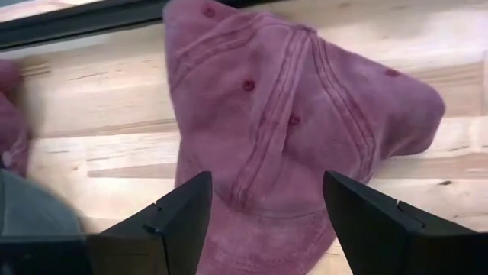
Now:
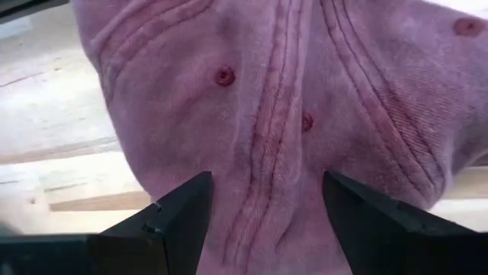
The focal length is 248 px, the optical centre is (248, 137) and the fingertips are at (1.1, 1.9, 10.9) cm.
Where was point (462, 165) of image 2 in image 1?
[388, 152]
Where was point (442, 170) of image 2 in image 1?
[375, 149]
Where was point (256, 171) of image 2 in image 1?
[259, 142]
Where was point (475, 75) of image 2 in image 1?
[395, 95]
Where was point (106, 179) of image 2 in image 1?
[138, 154]
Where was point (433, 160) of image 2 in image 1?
[373, 141]
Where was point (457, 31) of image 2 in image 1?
[386, 74]
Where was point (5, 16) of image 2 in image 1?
[92, 32]
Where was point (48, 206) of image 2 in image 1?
[86, 173]
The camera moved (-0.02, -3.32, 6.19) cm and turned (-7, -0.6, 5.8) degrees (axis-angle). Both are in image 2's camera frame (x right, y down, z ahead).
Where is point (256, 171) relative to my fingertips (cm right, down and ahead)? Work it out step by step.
In image 1: (259, 142)
Lens distortion: small
With the camera's turn undone = (259, 142) rotated by (7, 0.6, -5.8) degrees = (261, 110)
Disparity in y = 110 − 171 = -61 px
Pixels from centre = 110 − 137 = -27 px
Depth = (focal length × move down − pixels from centre × move ahead) ÷ disparity = (248 × (-3.32) − (-27) × 6.19) ÷ (-61) = (-823.36 − (-167.13)) ÷ (-61) = -656.23 ÷ (-61) = 10.8 cm
Right of the camera = (x − centre x) × depth ÷ focal length = (256 − 248) × 10.8 ÷ 248 = 0.3 cm
Down from the camera = (y − centre y) × depth ÷ focal length = (171 − 137) × 10.8 ÷ 248 = 1.5 cm
Offset = (right, down, depth) − fingertips = (0.3, 1.5, 10.8) − (1.1, 1.9, 10.9) = (-0.8, -0.4, -0.1) cm
Would closing now pinch that exact spot? yes
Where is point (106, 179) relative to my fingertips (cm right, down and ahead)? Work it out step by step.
In image 1: (138, 154)
Lens distortion: small
With the camera's turn undone = (138, 154) rotated by (7, 0.6, -5.8) degrees = (142, 135)
Disparity in y = 135 − 179 = -44 px
Pixels from centre = 135 − 137 = -2 px
Depth = (focal length × move down − pixels from centre × move ahead) ÷ disparity = (248 × (-3.32) − (-2) × 6.19) ÷ (-44) = (-823.36 − (-12.38)) ÷ (-44) = -810.98 ÷ (-44) = 18.4 cm
Right of the camera ≈ -10.7 cm
Down from the camera ≈ 3.2 cm
Offset = (right, down, depth) − fingertips = (-10.7, 3.2, 18.4) − (1.1, 1.9, 10.9) = (-11.8, 1.3, 7.5) cm
Would closing now pinch that exact spot? no
